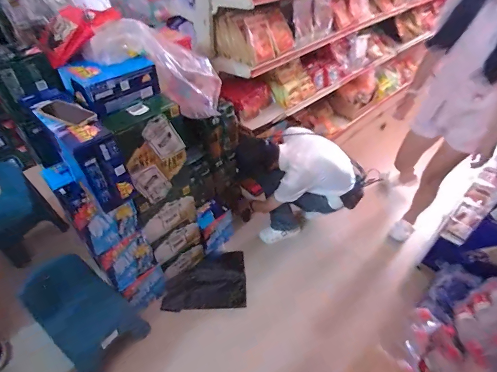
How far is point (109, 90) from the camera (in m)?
1.019
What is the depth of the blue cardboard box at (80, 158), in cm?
97.8
